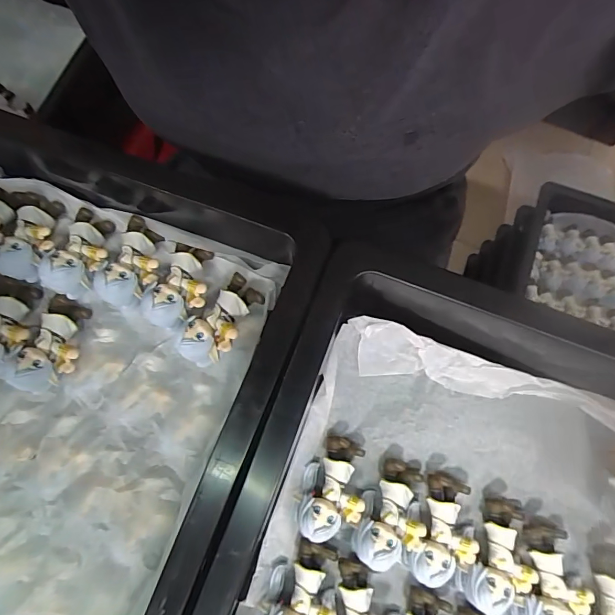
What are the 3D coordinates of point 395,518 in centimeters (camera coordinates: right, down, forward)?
(5.3, 12.9, 25.5)

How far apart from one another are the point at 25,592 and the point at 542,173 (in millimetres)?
1372

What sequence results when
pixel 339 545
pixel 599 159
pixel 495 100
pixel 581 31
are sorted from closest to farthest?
pixel 581 31, pixel 495 100, pixel 339 545, pixel 599 159

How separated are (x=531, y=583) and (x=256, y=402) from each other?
0.203m

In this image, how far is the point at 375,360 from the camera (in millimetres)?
282

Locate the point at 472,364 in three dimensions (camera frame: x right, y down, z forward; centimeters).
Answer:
(10.7, 3.7, 27.3)

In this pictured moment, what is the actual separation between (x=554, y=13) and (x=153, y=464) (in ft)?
1.034

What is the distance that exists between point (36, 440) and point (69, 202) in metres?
0.164

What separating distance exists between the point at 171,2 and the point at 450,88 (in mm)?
144

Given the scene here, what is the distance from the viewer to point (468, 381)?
0.277m

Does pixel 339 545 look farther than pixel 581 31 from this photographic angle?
Yes

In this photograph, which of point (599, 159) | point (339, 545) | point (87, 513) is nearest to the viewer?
point (87, 513)

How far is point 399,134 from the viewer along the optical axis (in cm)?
21.6

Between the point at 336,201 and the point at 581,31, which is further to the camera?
the point at 336,201

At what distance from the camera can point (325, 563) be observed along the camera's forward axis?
270mm

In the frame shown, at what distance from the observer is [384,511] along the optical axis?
0.850 ft

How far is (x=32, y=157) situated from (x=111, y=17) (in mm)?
123

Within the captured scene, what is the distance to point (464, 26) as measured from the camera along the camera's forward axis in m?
0.179

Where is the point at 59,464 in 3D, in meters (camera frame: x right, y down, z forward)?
(-0.157, 0.099, 0.259)

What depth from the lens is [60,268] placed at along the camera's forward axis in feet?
0.858

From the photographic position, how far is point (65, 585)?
0.790ft

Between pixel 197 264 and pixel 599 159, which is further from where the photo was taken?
pixel 599 159

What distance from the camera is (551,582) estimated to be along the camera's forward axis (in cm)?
25.0
